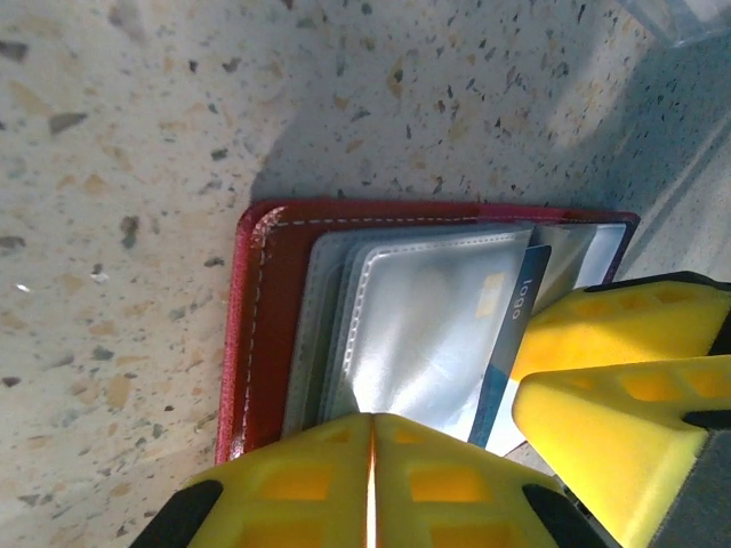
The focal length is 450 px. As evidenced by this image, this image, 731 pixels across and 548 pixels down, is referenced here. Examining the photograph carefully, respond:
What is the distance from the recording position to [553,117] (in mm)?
110

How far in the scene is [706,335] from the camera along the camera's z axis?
12.7 cm

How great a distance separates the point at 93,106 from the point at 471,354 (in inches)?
3.75

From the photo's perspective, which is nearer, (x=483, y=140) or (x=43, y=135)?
(x=43, y=135)

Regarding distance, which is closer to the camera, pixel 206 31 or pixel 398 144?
pixel 206 31

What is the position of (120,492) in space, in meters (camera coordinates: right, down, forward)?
(-0.040, 0.036, 0.072)

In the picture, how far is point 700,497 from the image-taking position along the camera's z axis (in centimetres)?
8.9

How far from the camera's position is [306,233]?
7.0cm

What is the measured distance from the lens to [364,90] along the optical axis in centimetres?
7.0

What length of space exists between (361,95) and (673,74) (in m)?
0.136

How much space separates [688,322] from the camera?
126 millimetres

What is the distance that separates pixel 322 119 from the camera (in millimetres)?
67

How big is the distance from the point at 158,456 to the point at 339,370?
34mm

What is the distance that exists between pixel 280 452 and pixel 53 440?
32 millimetres

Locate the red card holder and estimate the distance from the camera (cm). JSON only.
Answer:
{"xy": [257, 331], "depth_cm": 7.1}

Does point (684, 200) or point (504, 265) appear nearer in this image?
point (504, 265)

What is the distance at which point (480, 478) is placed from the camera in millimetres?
65

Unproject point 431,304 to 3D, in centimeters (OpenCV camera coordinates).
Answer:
(1.4, 0.6, 9.3)
